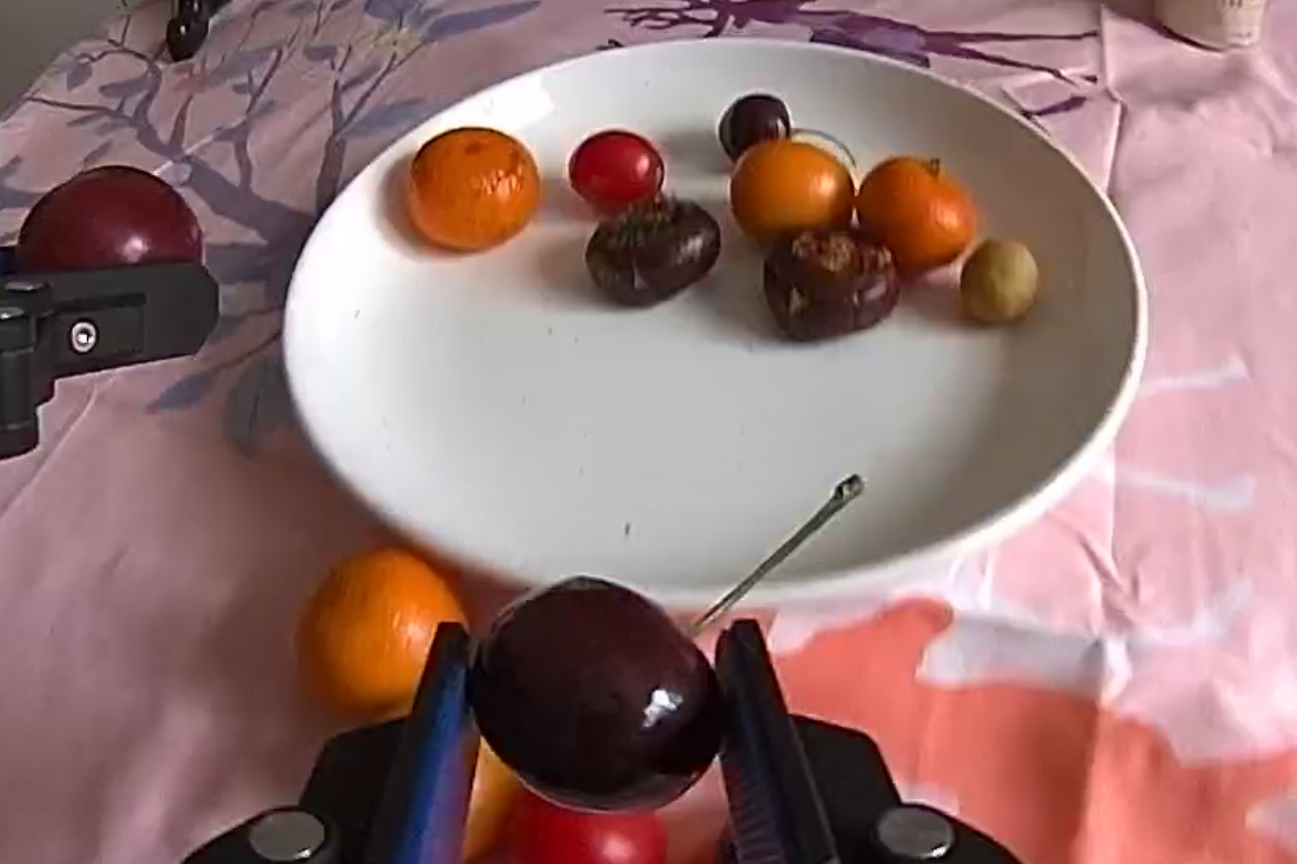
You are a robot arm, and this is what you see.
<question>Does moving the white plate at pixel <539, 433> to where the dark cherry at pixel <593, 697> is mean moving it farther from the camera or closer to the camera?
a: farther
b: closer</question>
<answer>b</answer>
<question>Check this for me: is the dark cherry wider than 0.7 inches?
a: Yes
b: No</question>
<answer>a</answer>
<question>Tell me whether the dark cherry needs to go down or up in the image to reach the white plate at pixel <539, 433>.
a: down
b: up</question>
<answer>b</answer>
